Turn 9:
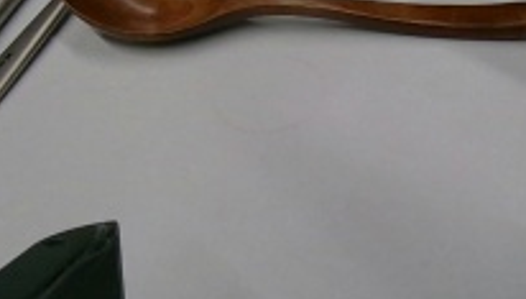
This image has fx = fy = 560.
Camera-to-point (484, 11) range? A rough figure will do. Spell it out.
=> twenty centimetres
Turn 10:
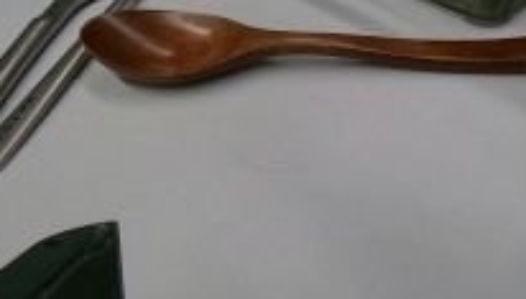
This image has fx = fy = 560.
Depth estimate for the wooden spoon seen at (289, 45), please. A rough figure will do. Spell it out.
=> twenty-one centimetres
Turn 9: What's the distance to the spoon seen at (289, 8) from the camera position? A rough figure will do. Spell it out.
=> twenty-one centimetres
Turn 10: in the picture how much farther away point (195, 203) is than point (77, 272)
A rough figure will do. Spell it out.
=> eleven centimetres
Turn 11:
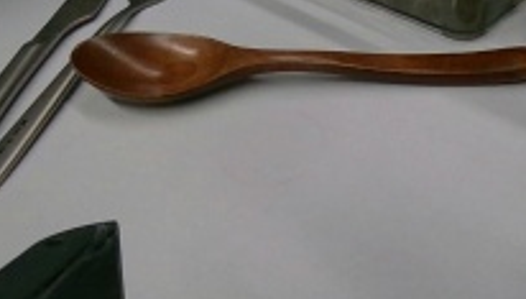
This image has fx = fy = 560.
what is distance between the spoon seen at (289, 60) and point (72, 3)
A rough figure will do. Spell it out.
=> fourteen centimetres
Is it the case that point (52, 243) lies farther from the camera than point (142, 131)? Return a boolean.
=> false
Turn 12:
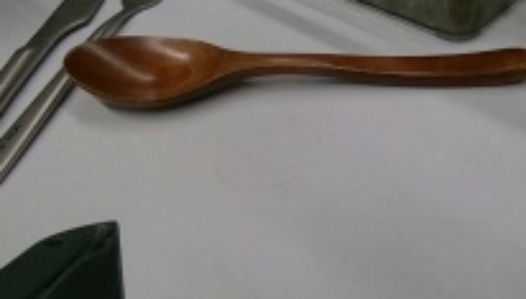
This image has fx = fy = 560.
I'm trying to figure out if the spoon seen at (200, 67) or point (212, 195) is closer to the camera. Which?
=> point (212, 195)
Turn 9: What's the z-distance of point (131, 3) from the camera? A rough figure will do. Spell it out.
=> twenty-two centimetres
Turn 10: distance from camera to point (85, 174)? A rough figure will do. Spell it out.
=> twenty centimetres
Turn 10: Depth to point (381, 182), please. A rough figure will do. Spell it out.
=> seventeen centimetres
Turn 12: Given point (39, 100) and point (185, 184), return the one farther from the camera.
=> point (39, 100)
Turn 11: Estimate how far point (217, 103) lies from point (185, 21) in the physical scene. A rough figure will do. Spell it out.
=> seven centimetres
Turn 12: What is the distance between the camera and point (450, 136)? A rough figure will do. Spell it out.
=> nineteen centimetres
